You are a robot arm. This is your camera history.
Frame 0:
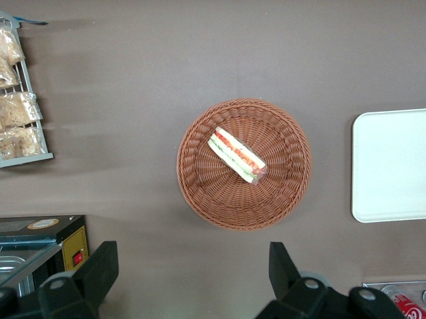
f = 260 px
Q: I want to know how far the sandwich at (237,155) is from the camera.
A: 52.1 centimetres
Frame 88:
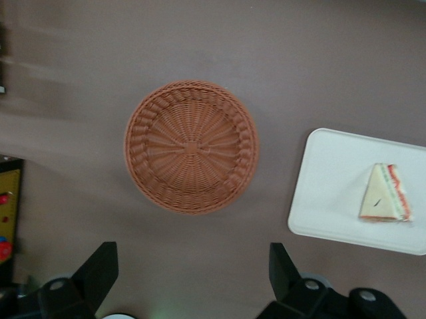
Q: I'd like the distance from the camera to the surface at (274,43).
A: 58.0 centimetres
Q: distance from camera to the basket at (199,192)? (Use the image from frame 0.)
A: 60.7 centimetres
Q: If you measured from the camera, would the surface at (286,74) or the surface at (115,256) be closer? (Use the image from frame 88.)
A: the surface at (115,256)
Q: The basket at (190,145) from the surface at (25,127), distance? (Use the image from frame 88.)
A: 39.7 centimetres
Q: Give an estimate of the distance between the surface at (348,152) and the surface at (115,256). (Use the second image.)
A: 60.4 centimetres
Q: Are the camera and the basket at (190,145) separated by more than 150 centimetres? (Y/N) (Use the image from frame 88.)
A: N
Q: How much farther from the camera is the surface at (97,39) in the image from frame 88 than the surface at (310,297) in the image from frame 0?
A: 48.4 centimetres
